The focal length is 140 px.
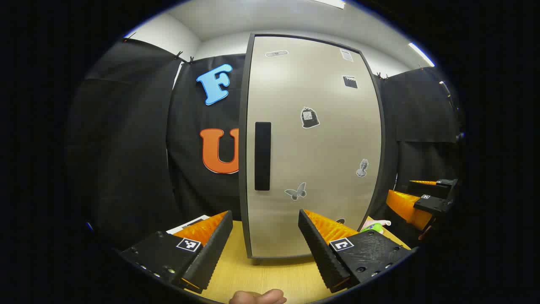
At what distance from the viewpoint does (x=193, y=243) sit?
0.209 ft

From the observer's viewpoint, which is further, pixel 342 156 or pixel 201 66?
pixel 201 66

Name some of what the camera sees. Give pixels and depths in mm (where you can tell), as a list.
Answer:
- desk [270,274]
- cabinet door [311,143]: 262 mm

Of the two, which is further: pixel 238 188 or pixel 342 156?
pixel 238 188

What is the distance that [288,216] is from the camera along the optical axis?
278 mm

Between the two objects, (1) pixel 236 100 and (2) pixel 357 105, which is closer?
(2) pixel 357 105

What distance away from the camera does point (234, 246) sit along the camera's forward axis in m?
0.476

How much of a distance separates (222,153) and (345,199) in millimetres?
646

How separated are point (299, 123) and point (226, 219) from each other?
227mm

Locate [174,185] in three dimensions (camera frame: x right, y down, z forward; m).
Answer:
(-0.610, 0.233, 0.697)

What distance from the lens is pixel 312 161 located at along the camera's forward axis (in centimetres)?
26.5

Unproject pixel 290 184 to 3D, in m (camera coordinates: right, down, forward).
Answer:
(0.047, 0.074, 0.270)

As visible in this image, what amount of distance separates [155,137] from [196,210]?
585 millimetres

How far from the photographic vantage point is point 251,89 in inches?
10.03

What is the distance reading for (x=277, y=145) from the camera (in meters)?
0.263

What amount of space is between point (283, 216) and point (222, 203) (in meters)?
0.571

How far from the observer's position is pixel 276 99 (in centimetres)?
25.6

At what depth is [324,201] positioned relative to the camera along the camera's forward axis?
0.898 ft
